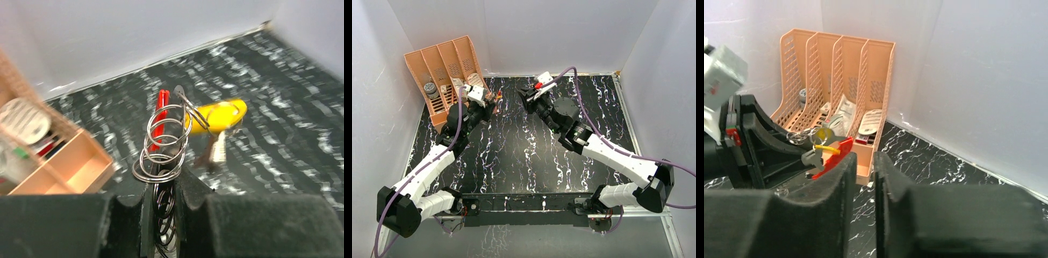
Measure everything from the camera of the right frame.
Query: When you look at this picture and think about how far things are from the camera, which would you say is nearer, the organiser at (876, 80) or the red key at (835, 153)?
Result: the red key
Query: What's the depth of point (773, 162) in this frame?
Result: 241 mm
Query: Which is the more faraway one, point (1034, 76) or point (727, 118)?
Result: point (1034, 76)
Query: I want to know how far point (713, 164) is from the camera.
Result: 199 mm
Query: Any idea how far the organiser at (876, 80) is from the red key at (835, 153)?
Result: 486 mm
